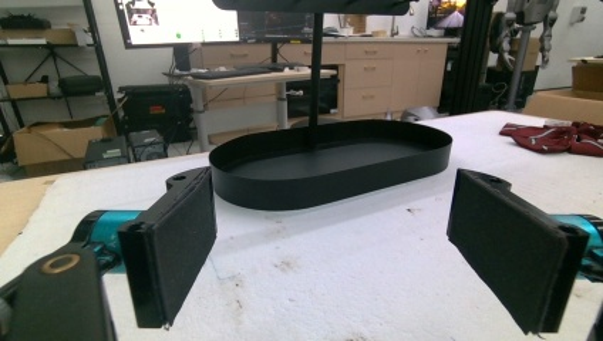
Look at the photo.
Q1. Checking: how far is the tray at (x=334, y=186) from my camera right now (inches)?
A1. 11.3 inches

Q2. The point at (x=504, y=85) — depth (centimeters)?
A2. 265.7 centimeters

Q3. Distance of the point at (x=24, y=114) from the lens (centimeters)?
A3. 253.2 centimeters

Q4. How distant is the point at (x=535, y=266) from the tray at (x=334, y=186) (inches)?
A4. 8.7 inches

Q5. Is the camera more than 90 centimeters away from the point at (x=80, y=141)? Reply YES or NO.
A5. YES

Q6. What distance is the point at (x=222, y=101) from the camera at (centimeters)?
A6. 197.2 centimeters

